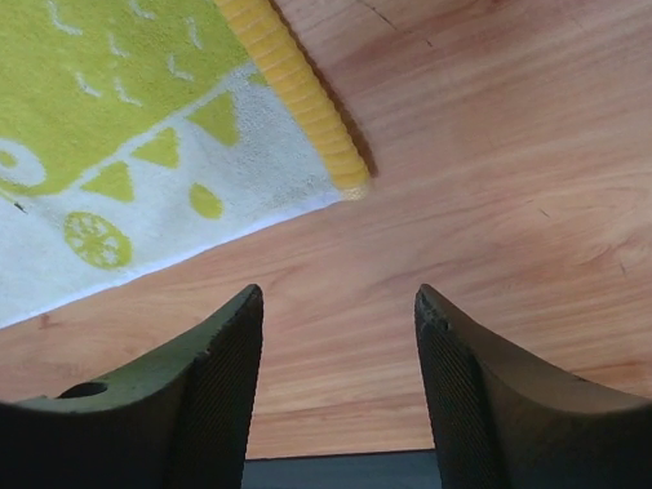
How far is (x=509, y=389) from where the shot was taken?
0.240 ft

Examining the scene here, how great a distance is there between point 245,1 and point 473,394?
11.5 cm

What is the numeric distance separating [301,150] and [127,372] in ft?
0.343

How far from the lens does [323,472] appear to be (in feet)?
1.335

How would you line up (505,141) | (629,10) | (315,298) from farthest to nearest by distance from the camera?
(315,298)
(505,141)
(629,10)

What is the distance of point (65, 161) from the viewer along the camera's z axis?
0.202 meters

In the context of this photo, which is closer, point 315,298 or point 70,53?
point 70,53

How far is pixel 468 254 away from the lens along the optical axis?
19.4 centimetres

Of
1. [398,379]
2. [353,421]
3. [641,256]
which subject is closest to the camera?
[641,256]

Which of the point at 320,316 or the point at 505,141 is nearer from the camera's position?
the point at 505,141

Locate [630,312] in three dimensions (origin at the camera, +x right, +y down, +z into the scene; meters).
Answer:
(0.124, 0.028, 0.199)

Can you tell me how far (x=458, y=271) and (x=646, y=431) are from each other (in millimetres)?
164

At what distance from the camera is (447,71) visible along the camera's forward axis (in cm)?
14.1

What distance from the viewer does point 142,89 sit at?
167 mm

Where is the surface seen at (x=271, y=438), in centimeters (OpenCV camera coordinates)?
(-4.0, 14.4, 37.7)

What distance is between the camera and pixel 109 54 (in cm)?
16.1

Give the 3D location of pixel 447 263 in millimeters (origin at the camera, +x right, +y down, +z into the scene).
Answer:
(49, 8, 200)

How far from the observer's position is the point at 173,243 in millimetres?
225

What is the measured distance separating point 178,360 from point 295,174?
4.04 inches

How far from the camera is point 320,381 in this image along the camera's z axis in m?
0.295

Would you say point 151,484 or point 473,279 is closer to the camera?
point 151,484

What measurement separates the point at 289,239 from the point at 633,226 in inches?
5.03

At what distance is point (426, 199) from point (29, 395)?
394mm
